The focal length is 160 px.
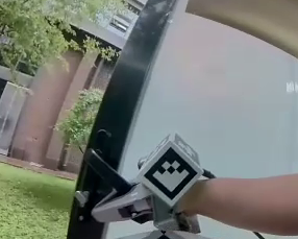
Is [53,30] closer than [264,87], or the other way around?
[264,87]

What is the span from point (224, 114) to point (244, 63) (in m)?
0.294

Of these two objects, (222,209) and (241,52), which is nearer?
(222,209)

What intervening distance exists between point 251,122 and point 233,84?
0.189 meters

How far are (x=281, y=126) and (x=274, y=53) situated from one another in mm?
366

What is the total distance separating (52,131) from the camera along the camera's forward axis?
17.831 ft

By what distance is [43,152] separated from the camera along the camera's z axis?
5.141 metres

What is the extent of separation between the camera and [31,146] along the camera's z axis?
5043 millimetres

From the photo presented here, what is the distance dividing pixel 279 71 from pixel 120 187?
0.810 meters

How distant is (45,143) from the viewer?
523.6 cm

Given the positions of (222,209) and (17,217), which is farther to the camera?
(17,217)

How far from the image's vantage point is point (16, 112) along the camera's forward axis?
507.9 centimetres

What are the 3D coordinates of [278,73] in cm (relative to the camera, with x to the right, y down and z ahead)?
(57.5, -24.0, 59.9)

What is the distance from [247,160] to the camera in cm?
52.2

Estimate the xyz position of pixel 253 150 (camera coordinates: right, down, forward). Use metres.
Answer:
(0.402, 0.104, 0.523)

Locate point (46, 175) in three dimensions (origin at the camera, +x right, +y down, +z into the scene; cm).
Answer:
(-298.7, 147.1, 390.5)

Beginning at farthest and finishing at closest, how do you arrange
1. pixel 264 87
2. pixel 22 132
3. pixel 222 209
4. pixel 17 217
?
pixel 22 132 > pixel 17 217 > pixel 264 87 > pixel 222 209

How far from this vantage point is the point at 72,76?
610.9 centimetres

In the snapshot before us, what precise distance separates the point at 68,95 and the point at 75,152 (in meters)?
2.182

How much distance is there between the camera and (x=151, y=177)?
0.627 feet

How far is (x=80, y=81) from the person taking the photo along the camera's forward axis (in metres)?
6.046

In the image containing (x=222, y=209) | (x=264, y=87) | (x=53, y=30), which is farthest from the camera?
(x=53, y=30)

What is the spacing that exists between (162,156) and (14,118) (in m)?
6.942
